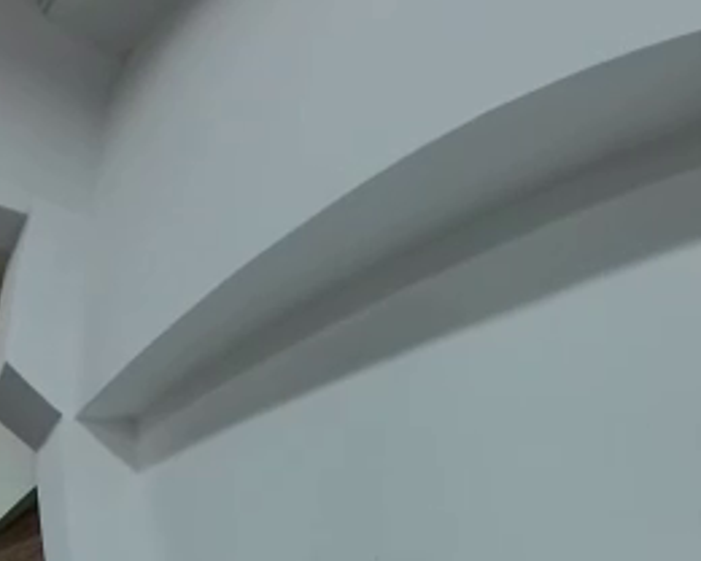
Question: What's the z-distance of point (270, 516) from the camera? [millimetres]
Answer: 674

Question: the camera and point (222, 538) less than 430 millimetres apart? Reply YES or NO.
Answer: NO

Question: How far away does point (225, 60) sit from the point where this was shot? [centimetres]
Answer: 103.4

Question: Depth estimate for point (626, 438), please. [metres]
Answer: 0.376

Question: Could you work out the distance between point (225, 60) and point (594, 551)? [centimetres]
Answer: 124.8

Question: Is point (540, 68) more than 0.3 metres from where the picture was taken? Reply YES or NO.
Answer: YES

